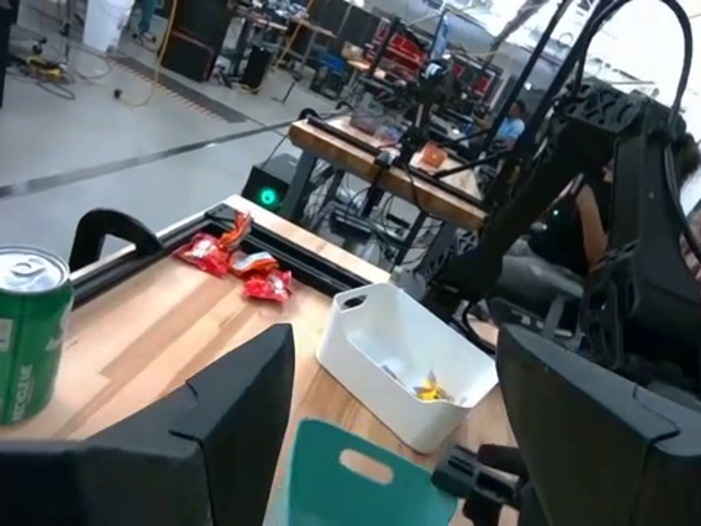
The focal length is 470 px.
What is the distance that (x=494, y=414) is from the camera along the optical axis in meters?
0.629

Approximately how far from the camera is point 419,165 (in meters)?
1.956

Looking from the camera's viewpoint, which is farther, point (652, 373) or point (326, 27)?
point (326, 27)

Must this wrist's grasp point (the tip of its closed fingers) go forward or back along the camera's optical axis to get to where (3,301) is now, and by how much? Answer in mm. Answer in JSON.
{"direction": "forward", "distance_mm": 187}

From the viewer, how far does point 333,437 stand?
1.182ft

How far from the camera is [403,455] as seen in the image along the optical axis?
1.615 feet

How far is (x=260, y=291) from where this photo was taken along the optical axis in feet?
2.065

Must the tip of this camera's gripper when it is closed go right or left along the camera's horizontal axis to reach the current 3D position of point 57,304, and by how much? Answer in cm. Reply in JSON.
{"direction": "left", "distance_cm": 20.8}

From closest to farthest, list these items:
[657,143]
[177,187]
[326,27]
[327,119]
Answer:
[657,143]
[327,119]
[177,187]
[326,27]

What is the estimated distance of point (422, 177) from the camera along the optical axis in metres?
1.773

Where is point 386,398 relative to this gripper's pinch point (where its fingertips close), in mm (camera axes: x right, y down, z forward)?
(27, 126, 399)

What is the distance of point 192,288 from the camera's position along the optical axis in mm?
589

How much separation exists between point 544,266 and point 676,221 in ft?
6.043

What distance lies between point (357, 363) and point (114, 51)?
5546 millimetres

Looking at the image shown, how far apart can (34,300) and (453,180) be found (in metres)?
1.770

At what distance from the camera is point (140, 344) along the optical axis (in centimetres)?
47.3

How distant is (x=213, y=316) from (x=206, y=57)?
533.8cm

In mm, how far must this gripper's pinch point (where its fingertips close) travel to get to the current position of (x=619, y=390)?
48

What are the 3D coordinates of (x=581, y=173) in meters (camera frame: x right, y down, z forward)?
(0.254, -0.099, 0.513)

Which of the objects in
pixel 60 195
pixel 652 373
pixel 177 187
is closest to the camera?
pixel 652 373

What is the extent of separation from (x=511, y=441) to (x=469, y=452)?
0.704 feet

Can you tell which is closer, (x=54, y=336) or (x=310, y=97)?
(x=54, y=336)

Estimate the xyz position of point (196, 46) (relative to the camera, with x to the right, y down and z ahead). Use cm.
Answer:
(-165.2, -232.9, 509.6)

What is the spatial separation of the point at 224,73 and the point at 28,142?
3326mm

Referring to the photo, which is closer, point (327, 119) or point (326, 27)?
point (327, 119)

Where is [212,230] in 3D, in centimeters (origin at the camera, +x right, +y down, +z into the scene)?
(-20.8, -5.0, 71.9)

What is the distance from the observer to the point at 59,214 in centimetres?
218.5
